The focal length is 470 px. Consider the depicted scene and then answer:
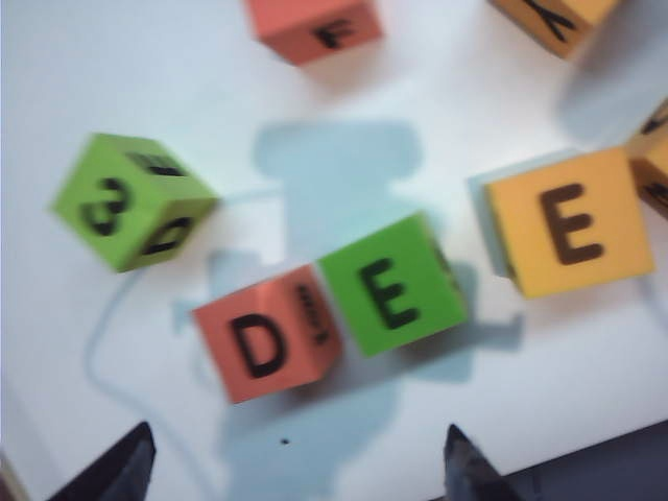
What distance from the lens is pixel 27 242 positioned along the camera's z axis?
1.012 ft

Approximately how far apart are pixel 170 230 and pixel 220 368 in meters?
0.08

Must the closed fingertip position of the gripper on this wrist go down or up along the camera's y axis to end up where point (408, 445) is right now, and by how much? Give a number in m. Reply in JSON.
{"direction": "down", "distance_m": 0.071}

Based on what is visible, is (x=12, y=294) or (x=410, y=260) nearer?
(x=410, y=260)

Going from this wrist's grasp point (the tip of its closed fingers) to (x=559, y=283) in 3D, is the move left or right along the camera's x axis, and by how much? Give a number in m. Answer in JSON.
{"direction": "right", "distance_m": 0.096}

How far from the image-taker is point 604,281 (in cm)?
18.6

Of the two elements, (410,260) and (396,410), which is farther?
(396,410)

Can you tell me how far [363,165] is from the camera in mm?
250

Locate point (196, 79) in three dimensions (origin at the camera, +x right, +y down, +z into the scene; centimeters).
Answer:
(-8.1, -9.5, 26.3)

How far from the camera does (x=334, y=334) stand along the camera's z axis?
0.855 feet

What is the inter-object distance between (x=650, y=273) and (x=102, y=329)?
31.3 cm

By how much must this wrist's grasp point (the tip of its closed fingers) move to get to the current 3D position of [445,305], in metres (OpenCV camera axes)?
(0.053, -0.015, 0.108)

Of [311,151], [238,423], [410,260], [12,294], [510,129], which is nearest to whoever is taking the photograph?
[410,260]

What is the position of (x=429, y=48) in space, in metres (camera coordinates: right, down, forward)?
(0.042, -0.100, 0.233)

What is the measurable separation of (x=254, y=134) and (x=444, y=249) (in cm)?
12.1

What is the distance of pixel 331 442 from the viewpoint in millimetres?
280

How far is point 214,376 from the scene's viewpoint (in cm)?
29.2

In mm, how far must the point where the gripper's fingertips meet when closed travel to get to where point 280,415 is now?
202

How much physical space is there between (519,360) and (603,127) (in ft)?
0.40

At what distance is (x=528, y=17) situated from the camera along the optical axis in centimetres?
20.8

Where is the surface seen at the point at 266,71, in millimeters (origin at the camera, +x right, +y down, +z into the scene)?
(-41, -96, 253)

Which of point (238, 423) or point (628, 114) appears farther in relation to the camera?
point (238, 423)

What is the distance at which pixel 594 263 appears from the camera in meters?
0.18

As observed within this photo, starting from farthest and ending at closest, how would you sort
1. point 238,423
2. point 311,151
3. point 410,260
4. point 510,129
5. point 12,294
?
point 12,294 > point 238,423 > point 311,151 > point 510,129 > point 410,260

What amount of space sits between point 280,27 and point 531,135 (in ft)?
0.41

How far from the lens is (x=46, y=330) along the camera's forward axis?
316 millimetres

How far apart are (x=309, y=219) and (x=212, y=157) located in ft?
0.22
